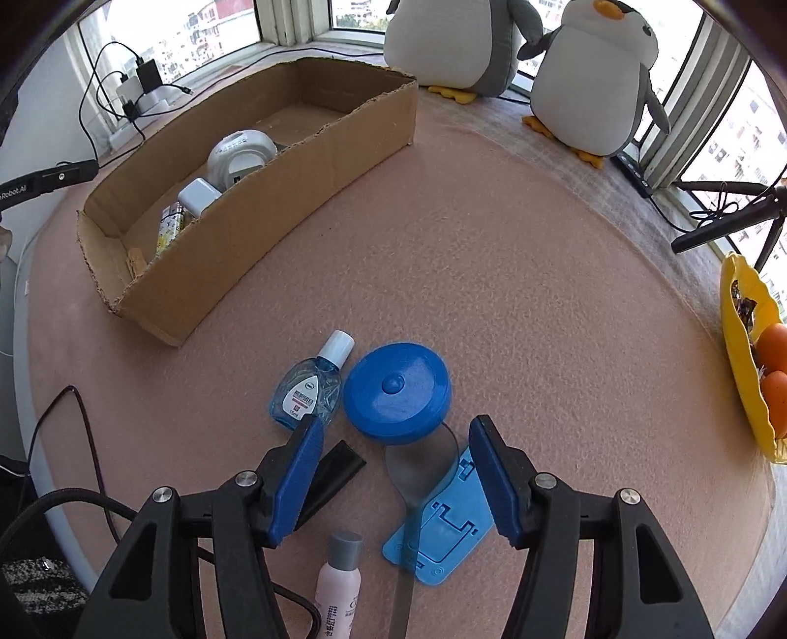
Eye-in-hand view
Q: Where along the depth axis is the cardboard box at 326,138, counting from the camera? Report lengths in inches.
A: 5.7 in from the camera.
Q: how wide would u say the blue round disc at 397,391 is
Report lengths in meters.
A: 0.048 m, roughly.
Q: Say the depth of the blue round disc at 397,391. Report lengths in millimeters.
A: Around 130 mm.
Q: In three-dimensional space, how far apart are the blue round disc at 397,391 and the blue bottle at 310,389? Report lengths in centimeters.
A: Somewhere around 4.1 cm.
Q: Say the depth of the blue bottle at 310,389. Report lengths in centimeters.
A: Roughly 13.5 cm from the viewpoint.
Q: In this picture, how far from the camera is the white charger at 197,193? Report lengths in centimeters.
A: That's 14.6 cm.
